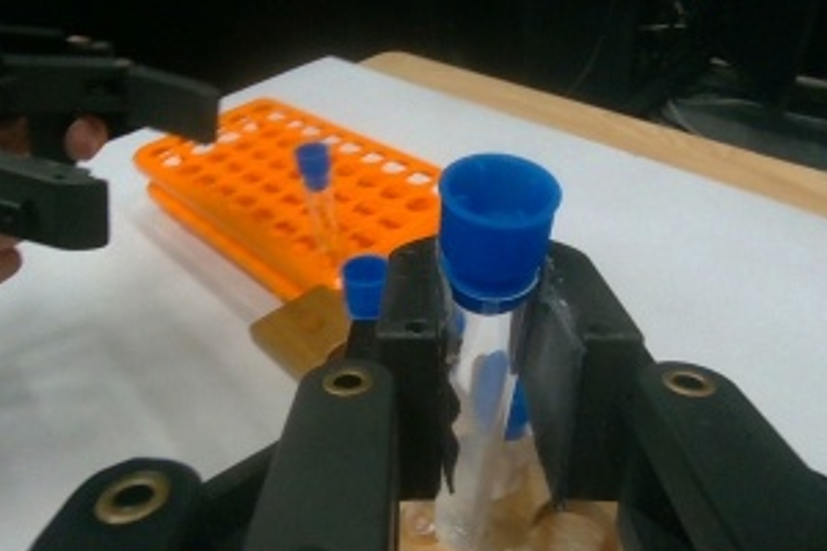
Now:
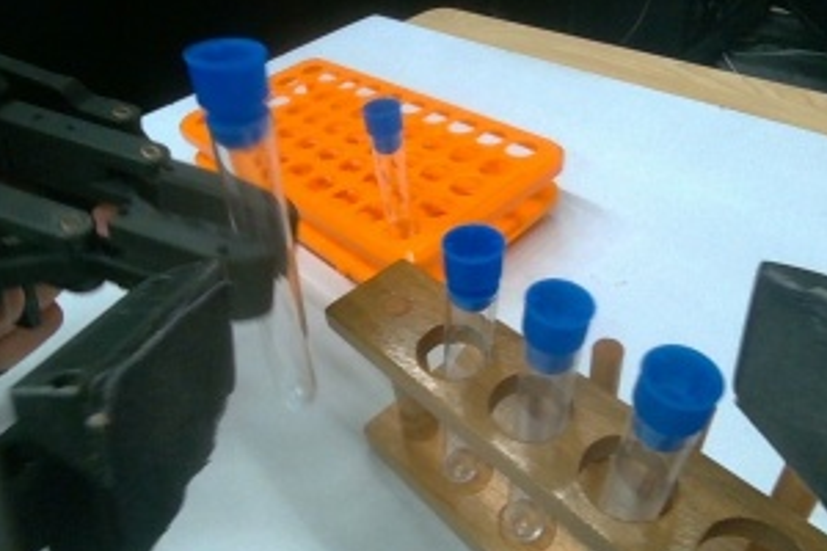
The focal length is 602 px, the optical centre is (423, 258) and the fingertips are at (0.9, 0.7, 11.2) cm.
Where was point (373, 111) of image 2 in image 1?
[304, 153]
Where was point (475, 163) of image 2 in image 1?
[404, 200]
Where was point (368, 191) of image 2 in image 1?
[305, 223]
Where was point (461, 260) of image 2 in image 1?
[357, 284]
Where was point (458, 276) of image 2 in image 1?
[355, 299]
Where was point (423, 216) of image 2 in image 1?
[353, 247]
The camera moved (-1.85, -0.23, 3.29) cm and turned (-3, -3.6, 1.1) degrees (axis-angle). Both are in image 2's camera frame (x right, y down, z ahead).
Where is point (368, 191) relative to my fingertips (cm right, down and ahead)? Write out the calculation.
Match in image 1: (305, 223)
Lens distortion: small
With the camera's turn undone = (305, 223) rotated by (3, 3.6, -1.1) degrees = (342, 194)
Parallax in x = 342 - 368 = -26 px
Pixels from centre = 342 - 423 = -81 px
Depth = (focal length × move right - pixels from centre × move ahead) / parallax = (602 × (-1.85) - (-81) × 3.29) / (-26) = (-1113.7 - (-266.49)) / (-26) = -847.21 / (-26) = 32.6 cm
Right of the camera = (x - centre x) × depth / focal length = (368 - 423) × 32.6 / 602 = -3.0 cm
Down from the camera = (y - centre y) × depth / focal length = (191 - 258) × 32.6 / 602 = -3.6 cm
From the fingertips = (right, down, depth) - fingertips = (-3.0, -3.6, 32.6) - (0.9, 0.7, 11.2) = (-3.9, -4.3, 21.4) cm
If I closed now, would that point be between the fingertips? no
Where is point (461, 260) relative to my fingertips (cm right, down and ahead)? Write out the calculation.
Match in image 1: (357, 284)
Lens distortion: small
With the camera's turn undone = (357, 284) rotated by (3, 3.6, -1.1) degrees = (395, 253)
Parallax in x = 395 - 461 = -66 px
Pixels from centre = 395 - 423 = -28 px
Depth = (focal length × move right - pixels from centre × move ahead) / parallax = (602 × (-1.85) - (-28) × 3.29) / (-66) = (-1113.7 - (-92.12)) / (-66) = -1021.58 / (-66) = 15.5 cm
Right of the camera = (x - centre x) × depth / focal length = (461 - 423) × 15.5 / 602 = 1.0 cm
Down from the camera = (y - centre y) × depth / focal length = (260 - 258) × 15.5 / 602 = 0.1 cm
From the fingertips = (right, down, depth) - fingertips = (1.0, 0.1, 15.5) - (0.9, 0.7, 11.2) = (0.1, -0.6, 4.3) cm
If I closed now, would that point be between the fingertips? no
